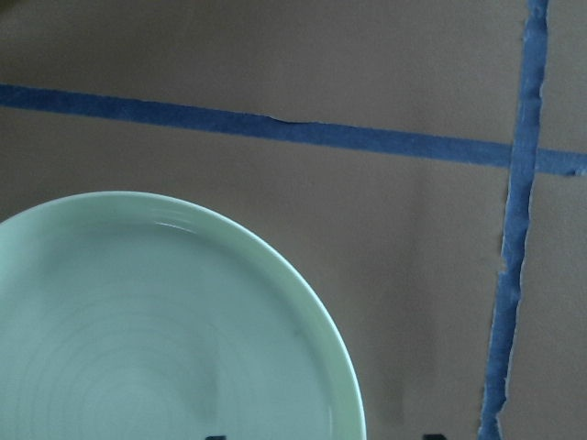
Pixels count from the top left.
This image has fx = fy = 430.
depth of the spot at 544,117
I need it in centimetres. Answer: approx. 17.3 centimetres
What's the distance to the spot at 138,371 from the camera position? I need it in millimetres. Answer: approx. 173 millimetres
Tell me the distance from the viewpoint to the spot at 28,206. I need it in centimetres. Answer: approx. 18.6 centimetres
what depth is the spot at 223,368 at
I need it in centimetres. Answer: approx. 17.1 centimetres
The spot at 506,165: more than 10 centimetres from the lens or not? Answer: yes
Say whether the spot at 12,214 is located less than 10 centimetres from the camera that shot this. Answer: no
